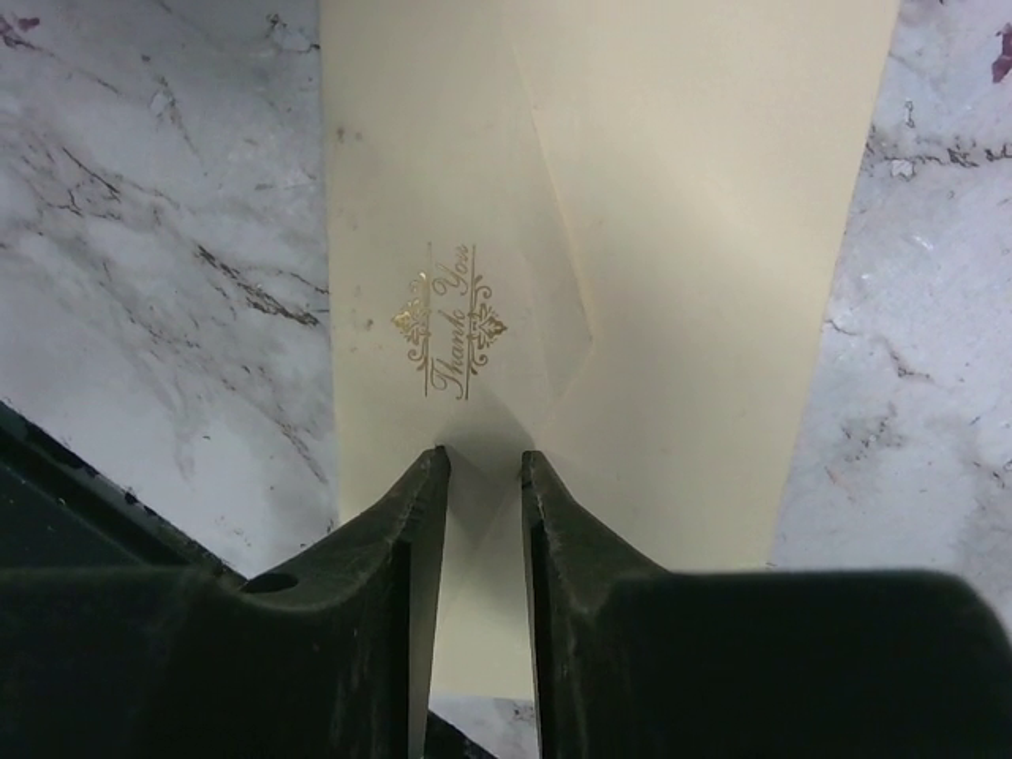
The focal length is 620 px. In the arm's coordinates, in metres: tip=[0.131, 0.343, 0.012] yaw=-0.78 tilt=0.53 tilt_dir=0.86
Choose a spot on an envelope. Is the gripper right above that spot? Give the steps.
Envelope: pixel (589, 196)
Spot straight below the gripper: (487, 457)
Offset right in the image ≈ 0.022 m
Offset up in the image ≈ 0.061 m
Image right, in the arm's axes = (cos(yaw), sin(yaw)) = (cos(-0.78), sin(-0.78)) = (0.711, -0.703)
Image up, in the arm's axes = (-sin(yaw), cos(yaw)) = (0.703, 0.711)
Move = offset right × image right + offset up × image up = 0.022 × (0.711, -0.703) + 0.061 × (0.703, 0.711) = (0.059, 0.028) m
New position = tip + move = (0.131, 0.343) + (0.059, 0.028) = (0.190, 0.371) m
Length of the move = √(0.059² + 0.028²) = 0.065 m
Lined up (within 0.02 m)? 0.065 ≥ 0.02, so no
